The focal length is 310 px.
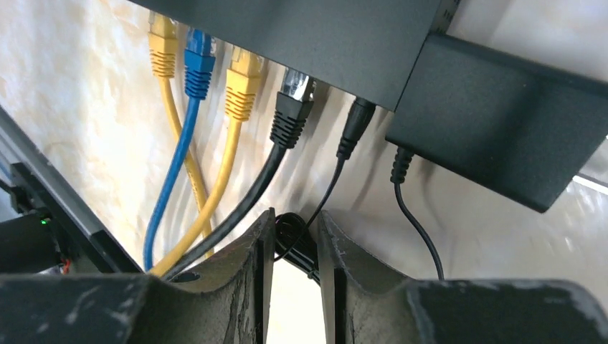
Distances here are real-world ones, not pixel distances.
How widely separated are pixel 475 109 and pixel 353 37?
0.137ft

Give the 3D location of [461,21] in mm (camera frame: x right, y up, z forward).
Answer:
(51, 50, 100)

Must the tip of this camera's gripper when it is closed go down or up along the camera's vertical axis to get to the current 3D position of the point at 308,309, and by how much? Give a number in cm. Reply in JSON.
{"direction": "down", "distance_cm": 5.6}

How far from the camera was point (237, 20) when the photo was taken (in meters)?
0.12

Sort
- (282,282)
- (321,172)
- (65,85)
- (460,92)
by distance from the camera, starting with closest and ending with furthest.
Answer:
(460,92), (321,172), (282,282), (65,85)

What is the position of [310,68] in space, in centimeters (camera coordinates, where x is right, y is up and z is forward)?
(0.2, 3.6, 10.6)

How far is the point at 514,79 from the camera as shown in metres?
0.08

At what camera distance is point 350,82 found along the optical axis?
0.328 feet

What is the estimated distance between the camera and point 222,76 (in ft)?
0.53

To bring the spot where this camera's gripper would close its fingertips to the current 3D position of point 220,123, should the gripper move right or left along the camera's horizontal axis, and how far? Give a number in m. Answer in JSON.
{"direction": "left", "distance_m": 0.043}

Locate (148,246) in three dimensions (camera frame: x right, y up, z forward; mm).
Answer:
(-117, -54, 230)

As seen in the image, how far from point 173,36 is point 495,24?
0.14 m

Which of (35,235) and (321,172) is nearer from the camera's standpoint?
(321,172)

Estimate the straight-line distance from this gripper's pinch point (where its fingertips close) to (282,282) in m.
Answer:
0.05

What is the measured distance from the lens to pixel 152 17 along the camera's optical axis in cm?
15.4

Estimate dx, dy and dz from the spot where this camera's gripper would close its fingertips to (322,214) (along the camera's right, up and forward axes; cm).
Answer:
(1.2, 0.3, -1.2)

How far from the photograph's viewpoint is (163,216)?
22.9 centimetres

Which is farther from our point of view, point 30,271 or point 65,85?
point 30,271

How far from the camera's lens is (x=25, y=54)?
281 millimetres

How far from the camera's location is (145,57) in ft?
0.63

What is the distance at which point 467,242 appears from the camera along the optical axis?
0.387ft

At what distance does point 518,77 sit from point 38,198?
435 millimetres

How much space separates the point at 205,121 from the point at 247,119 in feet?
0.15

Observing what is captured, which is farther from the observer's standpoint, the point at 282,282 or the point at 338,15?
the point at 282,282

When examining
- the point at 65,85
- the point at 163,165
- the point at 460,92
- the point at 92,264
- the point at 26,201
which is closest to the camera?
the point at 460,92

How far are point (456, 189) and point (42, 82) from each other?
13.74 inches

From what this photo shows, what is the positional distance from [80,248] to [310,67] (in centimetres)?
32.8
